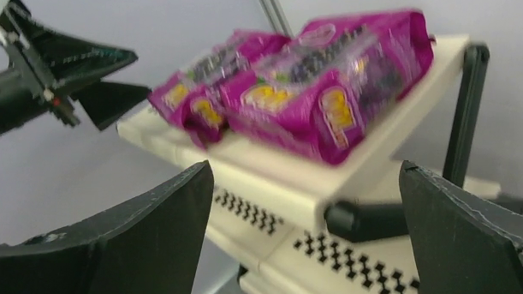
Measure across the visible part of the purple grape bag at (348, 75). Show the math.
Actual size ≈ 17.3 cm
Edge pixels: (259, 140), (425, 20)
Size in pixels = sqrt((425 - 259)^2 + (140 - 20)^2) = 205 px
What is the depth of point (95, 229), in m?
0.08
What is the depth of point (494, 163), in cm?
64.2
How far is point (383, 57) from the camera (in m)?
0.28
